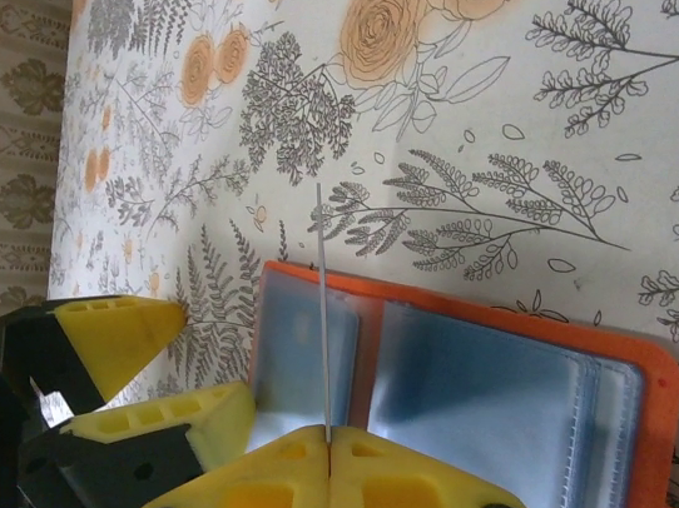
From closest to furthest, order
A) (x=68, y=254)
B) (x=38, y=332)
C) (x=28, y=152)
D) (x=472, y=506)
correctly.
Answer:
(x=472, y=506)
(x=38, y=332)
(x=68, y=254)
(x=28, y=152)

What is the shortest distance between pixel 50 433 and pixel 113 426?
0.060 ft

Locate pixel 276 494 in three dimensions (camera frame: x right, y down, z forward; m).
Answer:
(-0.009, 0.035, 0.070)

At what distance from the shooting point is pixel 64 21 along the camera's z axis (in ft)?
1.99

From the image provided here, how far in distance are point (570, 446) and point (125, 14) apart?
42.8 cm

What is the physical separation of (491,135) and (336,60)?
0.08 metres

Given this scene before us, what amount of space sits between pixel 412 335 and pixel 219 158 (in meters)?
0.16

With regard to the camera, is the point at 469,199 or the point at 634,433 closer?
the point at 634,433

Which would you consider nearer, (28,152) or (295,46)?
(295,46)

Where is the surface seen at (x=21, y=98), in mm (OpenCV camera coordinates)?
(-388, -191, 584)

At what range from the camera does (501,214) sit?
0.425 feet

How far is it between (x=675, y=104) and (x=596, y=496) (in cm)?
8.1

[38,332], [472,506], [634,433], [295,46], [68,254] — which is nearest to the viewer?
[472,506]

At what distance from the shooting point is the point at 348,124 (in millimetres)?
177

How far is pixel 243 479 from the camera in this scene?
70mm

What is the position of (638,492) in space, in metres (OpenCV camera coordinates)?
(0.058, 0.046, 0.094)

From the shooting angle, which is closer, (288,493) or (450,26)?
(288,493)

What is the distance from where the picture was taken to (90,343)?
0.803ft

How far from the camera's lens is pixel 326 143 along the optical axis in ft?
0.61

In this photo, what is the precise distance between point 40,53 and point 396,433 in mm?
667

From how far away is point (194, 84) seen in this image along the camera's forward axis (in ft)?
0.92

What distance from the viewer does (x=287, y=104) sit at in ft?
0.68

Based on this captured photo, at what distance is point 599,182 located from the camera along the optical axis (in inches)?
4.40
